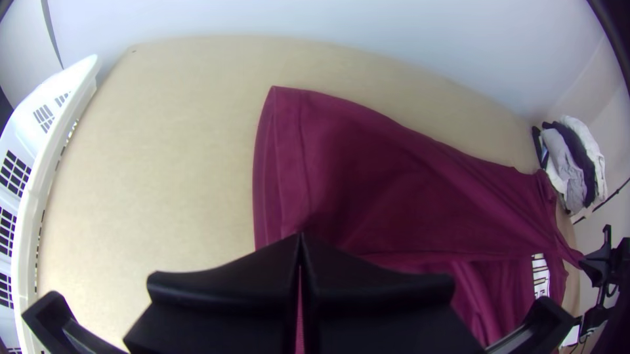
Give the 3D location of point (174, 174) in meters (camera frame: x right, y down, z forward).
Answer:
(-0.102, -0.006, 0.166)

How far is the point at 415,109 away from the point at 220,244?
11.08 inches

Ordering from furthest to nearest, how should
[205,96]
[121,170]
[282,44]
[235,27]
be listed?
1. [235,27]
2. [282,44]
3. [205,96]
4. [121,170]

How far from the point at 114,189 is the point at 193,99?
0.120 meters

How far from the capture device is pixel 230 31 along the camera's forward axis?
363 mm

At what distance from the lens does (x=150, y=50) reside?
242 millimetres

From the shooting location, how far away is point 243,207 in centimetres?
16.5

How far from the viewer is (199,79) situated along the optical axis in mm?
222

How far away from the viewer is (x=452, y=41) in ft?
1.187

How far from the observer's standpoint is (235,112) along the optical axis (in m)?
0.207

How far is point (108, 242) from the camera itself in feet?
0.419

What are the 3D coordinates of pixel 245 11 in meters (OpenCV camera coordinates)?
(-0.101, -0.320, 0.329)

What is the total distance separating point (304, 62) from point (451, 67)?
0.439 m

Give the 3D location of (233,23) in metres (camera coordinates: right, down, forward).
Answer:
(-0.126, -0.307, 0.348)

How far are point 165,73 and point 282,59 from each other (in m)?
0.151

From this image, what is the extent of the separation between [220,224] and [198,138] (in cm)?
8.3

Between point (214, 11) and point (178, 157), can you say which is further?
point (214, 11)

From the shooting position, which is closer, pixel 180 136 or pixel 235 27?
pixel 180 136

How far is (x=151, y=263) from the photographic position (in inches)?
5.15

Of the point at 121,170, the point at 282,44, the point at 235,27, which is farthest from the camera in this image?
the point at 235,27

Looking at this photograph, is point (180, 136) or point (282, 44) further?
point (282, 44)

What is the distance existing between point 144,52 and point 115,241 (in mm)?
278

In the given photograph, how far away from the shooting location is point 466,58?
39.3 centimetres
